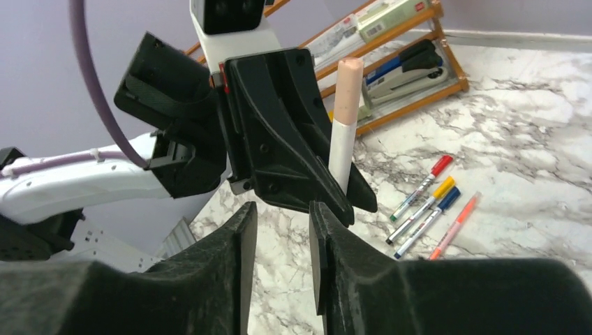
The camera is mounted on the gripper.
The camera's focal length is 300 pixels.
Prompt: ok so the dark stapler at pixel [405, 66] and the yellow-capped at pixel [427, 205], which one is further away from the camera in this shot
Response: dark stapler

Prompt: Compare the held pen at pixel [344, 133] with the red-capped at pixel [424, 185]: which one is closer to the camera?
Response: held pen

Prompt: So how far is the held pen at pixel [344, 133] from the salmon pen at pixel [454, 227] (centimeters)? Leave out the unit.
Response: 36.1

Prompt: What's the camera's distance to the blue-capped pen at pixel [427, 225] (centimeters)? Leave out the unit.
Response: 46.1

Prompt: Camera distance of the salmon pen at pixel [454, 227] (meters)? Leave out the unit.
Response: 0.435

